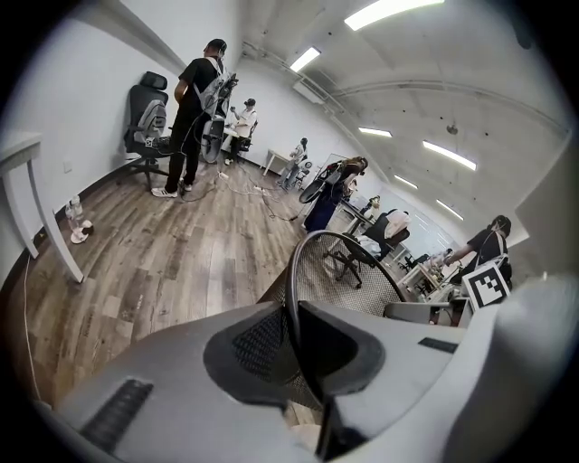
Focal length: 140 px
Question: Guess how far point column 269, row 218 is from the lens. (in metres)
Answer: 1.98 m

Question: What's the camera's distance to point column 322, row 222? (in metres)
Answer: 2.05 m

Question: In three-dimensional space, how far apart are point column 269, row 218 and point column 368, row 182? (in metres)
Answer: 5.31 m

Question: Give me the range from the camera to point column 271, row 215. (in metres)
Answer: 2.09 m

